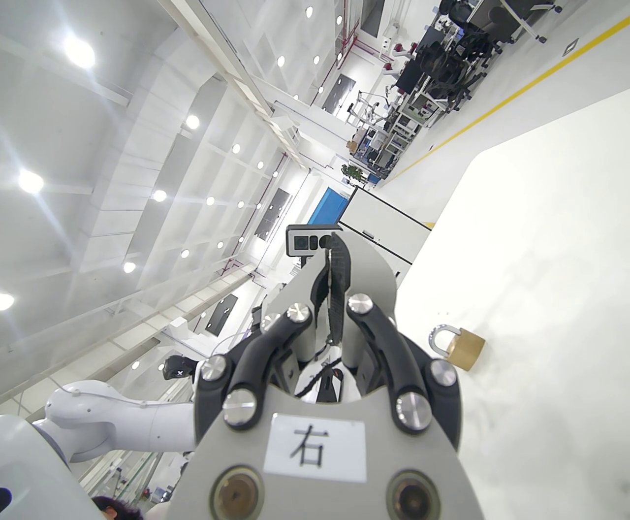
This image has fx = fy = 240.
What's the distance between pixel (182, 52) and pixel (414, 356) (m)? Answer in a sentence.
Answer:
The distance from pixel (182, 52) to pixel (414, 356) is 4.0 metres.
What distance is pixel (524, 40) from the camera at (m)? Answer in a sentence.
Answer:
Pixel (524, 40) lies at roughly 2.4 metres from the camera.
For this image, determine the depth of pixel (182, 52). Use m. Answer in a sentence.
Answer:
The depth of pixel (182, 52) is 2.8 metres.
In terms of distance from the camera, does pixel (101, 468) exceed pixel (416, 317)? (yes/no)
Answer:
yes
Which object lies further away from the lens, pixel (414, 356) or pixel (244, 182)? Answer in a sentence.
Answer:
Between pixel (414, 356) and pixel (244, 182), the greater distance from the camera belongs to pixel (244, 182).
